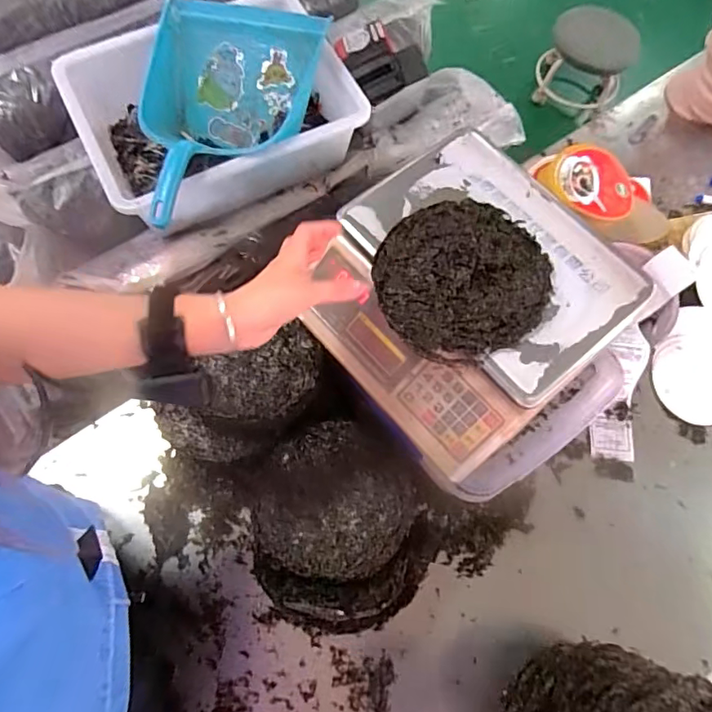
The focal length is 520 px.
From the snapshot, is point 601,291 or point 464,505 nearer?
point 601,291

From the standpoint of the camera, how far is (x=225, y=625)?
690 millimetres

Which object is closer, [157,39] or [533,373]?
[533,373]

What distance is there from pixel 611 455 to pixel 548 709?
0.390m

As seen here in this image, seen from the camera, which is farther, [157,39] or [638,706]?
[157,39]

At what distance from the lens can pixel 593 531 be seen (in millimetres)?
752

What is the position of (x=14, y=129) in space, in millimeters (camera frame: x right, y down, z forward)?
(-530, -350, 809)

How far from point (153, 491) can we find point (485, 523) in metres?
0.482

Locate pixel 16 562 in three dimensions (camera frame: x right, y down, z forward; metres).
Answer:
(-0.182, 0.111, 0.271)

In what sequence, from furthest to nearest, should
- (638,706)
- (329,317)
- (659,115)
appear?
1. (659,115)
2. (329,317)
3. (638,706)

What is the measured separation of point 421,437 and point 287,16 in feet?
1.894

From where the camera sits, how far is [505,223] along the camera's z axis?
58.1cm

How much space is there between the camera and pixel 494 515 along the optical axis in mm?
746

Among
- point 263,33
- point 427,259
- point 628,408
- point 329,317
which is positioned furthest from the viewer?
point 628,408

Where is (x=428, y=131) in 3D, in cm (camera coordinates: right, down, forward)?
(10.8, -33.4, 78.4)

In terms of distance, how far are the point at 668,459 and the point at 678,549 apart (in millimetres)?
133

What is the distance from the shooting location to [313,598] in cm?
58.4

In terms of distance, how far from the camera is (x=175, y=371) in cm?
43.2

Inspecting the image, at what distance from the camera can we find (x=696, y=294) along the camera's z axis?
2.712ft

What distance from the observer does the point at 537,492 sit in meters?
0.764

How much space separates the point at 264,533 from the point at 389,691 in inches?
11.22

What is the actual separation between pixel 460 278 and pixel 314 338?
0.704 ft

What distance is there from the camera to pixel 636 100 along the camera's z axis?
1.009 m
